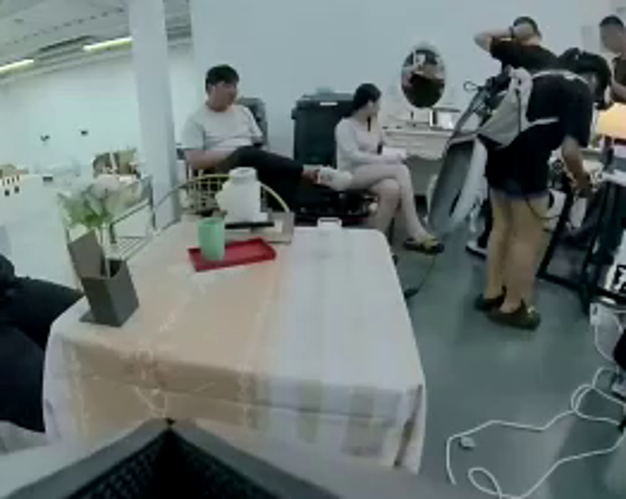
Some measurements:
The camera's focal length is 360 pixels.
What is the depth value of the tray at x=235, y=256? Round it. Answer: roughly 83 cm
What's the distance from my viewpoint to the spot at pixel x=154, y=89? Round it. Answer: roughly 257 cm
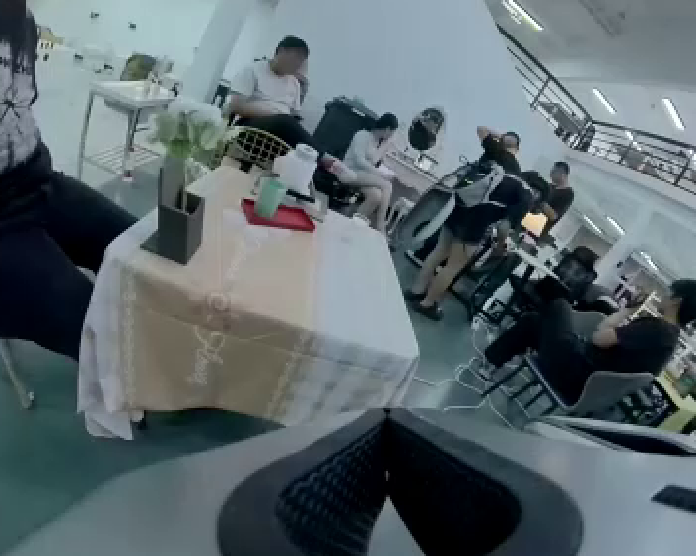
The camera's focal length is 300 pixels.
What is the depth value of the spot at pixel x=359, y=381? Round it. Answer: roughly 60 cm
What's the distance from my viewpoint to the cup at x=269, y=194? Round it. Answer: roughly 73 cm
